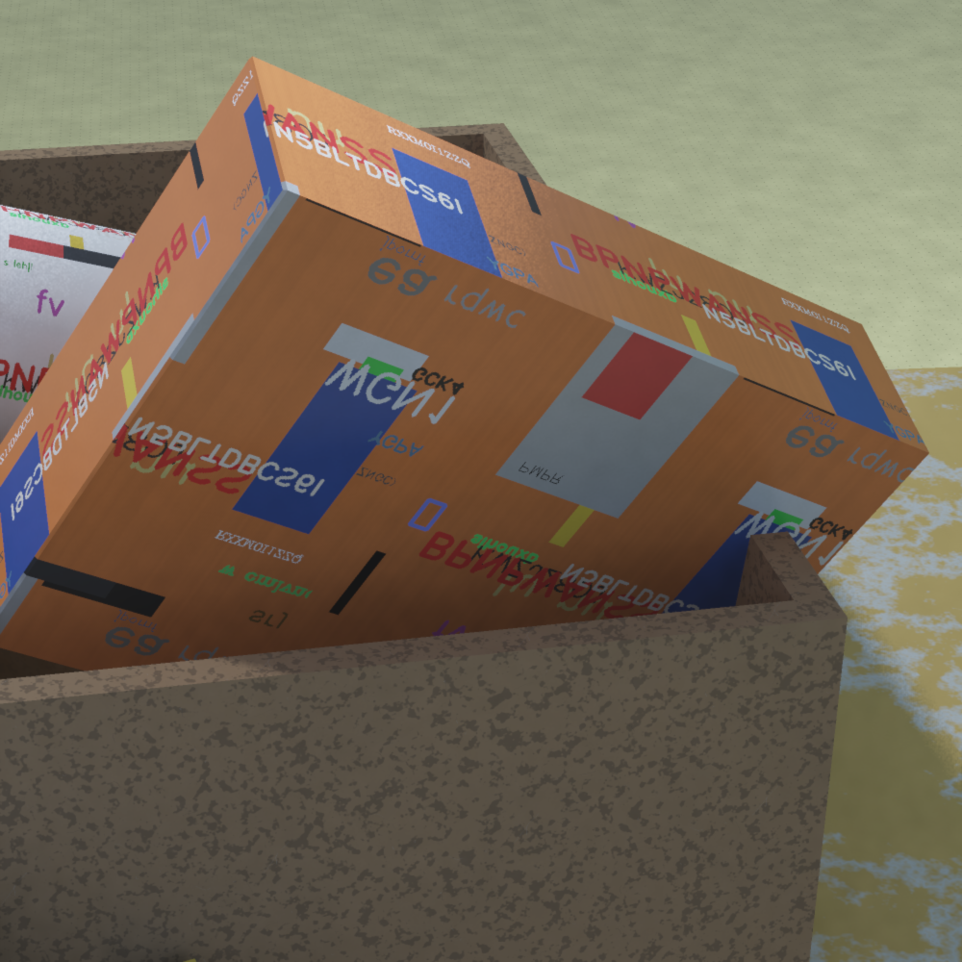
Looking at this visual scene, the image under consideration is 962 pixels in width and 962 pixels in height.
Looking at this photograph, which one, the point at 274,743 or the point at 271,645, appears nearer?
the point at 274,743

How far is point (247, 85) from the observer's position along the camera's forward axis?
58.8cm

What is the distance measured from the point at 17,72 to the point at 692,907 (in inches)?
119.52

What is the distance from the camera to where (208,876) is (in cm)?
62.1

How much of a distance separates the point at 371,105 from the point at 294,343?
288.1 centimetres

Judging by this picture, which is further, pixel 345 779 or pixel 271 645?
pixel 271 645

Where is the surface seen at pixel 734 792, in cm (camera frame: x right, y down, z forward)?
(7.0, 8.6, 64.7)

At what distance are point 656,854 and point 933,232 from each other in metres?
2.47

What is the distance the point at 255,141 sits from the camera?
0.57m

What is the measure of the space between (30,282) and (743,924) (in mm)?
300

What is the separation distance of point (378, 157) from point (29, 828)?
0.19 metres

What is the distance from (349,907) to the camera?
0.64 meters

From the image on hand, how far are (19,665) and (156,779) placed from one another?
297 millimetres

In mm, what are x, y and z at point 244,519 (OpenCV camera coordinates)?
(-62, 10, 621)

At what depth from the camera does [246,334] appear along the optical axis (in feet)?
1.90

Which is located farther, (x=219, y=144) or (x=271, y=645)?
(x=271, y=645)

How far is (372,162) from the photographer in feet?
1.93

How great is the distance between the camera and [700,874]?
65.8cm

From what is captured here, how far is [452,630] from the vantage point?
667 mm

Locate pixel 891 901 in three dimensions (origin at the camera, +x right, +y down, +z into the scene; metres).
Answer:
(0.138, 0.142, 0.794)

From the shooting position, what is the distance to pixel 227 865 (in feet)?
2.04
